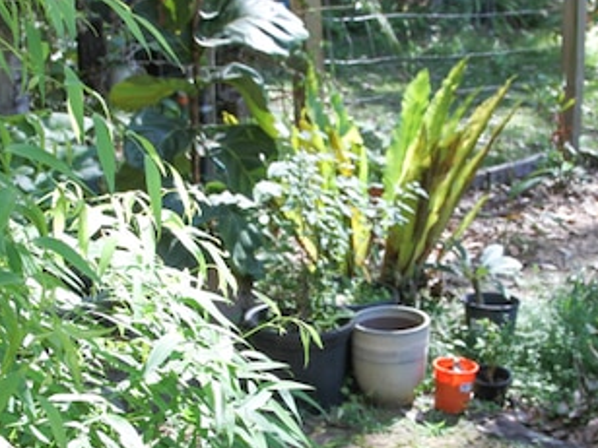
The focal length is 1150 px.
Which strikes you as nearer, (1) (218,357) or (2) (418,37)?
(1) (218,357)

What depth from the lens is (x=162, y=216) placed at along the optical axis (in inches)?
53.5

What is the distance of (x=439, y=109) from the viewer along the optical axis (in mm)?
4203

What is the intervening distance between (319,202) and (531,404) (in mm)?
968

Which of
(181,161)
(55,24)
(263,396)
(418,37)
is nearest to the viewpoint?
(55,24)

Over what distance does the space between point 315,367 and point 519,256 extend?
185cm

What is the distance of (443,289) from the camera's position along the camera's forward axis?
451 centimetres

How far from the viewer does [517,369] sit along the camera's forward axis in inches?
152

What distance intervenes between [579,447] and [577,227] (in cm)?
238

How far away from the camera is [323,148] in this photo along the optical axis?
13.2 ft

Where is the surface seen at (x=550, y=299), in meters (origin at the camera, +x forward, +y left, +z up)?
(4.31, -0.95, -0.29)

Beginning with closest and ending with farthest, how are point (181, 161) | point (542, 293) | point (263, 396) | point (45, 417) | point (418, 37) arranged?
point (45, 417) → point (263, 396) → point (181, 161) → point (542, 293) → point (418, 37)

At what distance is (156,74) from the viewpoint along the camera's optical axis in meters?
4.44

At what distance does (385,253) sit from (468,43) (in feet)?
16.9

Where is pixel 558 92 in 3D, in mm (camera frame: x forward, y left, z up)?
(6546, -1501, 764)

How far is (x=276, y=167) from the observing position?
3.74 metres

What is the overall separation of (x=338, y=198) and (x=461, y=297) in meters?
0.79

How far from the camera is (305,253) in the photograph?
13.0 ft

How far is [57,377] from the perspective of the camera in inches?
51.4

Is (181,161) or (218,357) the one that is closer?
(218,357)

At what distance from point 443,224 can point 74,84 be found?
3170mm

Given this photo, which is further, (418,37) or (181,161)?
(418,37)

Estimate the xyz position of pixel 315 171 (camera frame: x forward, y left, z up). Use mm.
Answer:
(3872, -58, 177)
